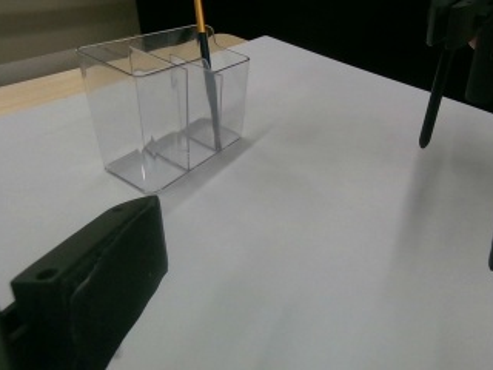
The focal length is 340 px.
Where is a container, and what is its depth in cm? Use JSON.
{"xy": [159, 116], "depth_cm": 24.0}
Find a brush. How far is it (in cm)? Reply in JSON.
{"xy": [207, 76], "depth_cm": 26.4}
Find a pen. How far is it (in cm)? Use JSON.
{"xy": [433, 105], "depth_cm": 22.7}
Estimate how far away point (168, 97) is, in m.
0.240
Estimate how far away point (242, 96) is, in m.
0.321
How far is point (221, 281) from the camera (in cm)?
22.1
